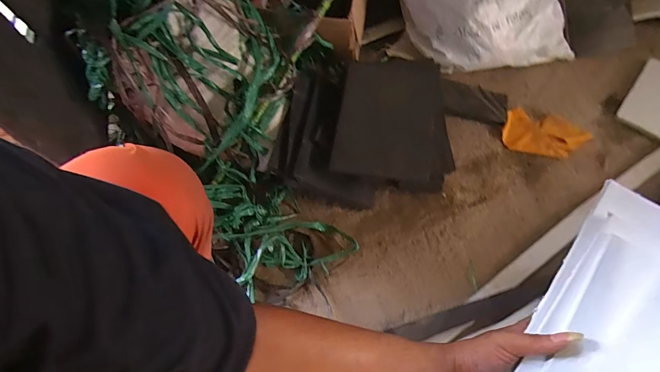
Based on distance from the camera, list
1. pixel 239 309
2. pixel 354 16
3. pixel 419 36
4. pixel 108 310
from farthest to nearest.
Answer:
1. pixel 419 36
2. pixel 354 16
3. pixel 239 309
4. pixel 108 310

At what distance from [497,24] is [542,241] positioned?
518 millimetres

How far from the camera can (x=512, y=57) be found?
0.94 metres

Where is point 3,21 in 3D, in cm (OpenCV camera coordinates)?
(-49.9, -25.2, 56.9)

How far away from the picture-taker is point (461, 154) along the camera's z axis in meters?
0.86

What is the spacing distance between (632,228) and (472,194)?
42.9 centimetres

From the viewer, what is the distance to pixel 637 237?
0.39 m

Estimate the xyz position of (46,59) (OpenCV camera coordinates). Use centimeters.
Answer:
(-48.0, -21.3, 62.8)

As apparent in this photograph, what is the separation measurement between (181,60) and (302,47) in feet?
0.81

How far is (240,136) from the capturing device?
0.73 meters

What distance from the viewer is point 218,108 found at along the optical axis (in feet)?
2.48

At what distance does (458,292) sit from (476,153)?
33.8cm

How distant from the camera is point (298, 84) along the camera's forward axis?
2.763 ft

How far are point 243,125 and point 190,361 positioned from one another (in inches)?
20.22

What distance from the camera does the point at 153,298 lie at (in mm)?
259

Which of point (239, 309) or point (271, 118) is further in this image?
point (271, 118)

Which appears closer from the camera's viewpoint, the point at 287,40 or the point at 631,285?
the point at 631,285

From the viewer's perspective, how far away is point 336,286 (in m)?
0.72

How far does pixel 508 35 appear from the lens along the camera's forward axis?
891mm

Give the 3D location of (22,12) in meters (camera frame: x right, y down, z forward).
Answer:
(-0.490, -0.276, 0.592)

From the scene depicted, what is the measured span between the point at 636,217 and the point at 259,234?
1.937 ft

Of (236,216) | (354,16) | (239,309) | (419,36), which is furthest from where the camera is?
(419,36)

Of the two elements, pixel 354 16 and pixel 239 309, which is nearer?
pixel 239 309
